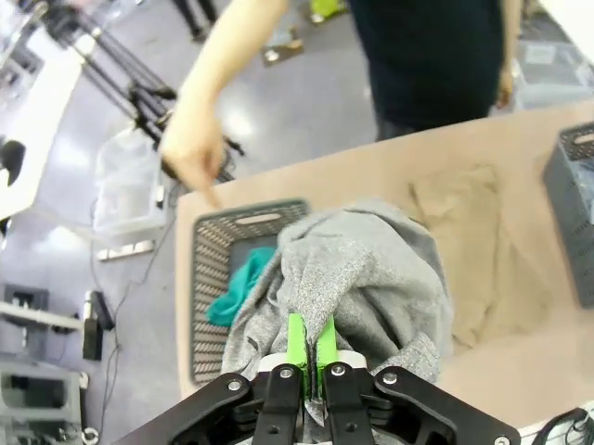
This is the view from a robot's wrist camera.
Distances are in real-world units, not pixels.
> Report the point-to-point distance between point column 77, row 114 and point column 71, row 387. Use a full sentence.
Measured point to point, point column 77, row 114 and point column 71, row 387 are 2.65 meters apart.
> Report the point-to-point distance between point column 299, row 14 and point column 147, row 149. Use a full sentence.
Measured point to point, point column 299, row 14 and point column 147, row 149 are 1.49 meters apart.
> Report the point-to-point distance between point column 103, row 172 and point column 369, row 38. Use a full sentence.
Measured point to point, point column 103, row 172 and point column 369, row 38 are 2.16 meters apart.
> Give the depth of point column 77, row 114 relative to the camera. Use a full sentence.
From the lens, point column 77, row 114 is about 2.83 meters away.
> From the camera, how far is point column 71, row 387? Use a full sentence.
Measured from the camera, point column 71, row 387 is 1.54 meters away.
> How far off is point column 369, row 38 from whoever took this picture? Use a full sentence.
Seen from the camera, point column 369, row 38 lies at a depth of 0.57 meters.
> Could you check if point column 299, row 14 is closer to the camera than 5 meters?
Yes.
